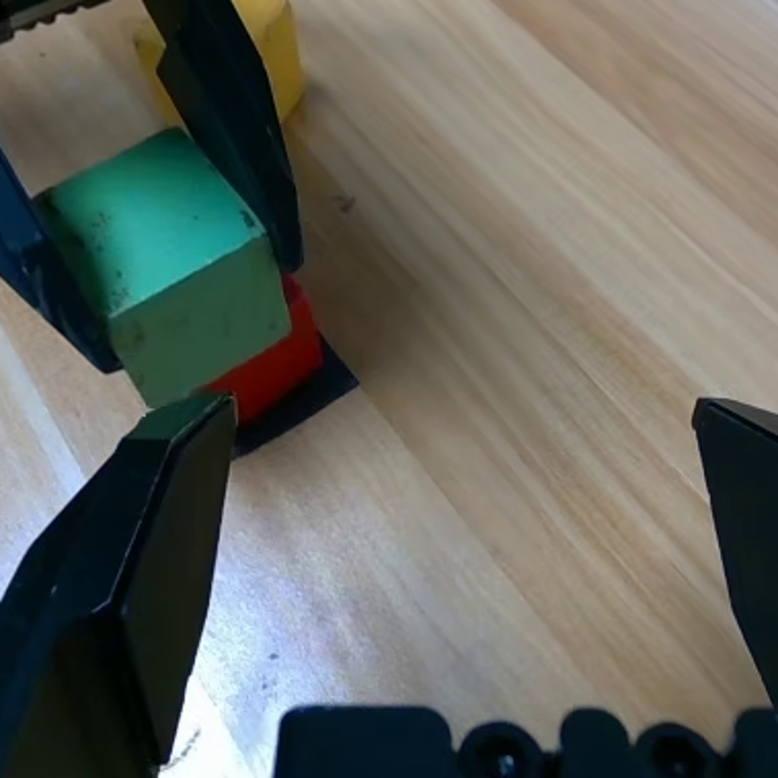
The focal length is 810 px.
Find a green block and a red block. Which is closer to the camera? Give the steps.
Green block: at (169, 255), depth ≈ 17.5 cm
Red block: at (259, 382), depth ≈ 23.2 cm
Depths: 17.5 < 23.2
Closer to the camera: green block
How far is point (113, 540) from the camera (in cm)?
8.7
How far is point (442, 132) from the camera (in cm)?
29.6
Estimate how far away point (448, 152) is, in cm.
29.1
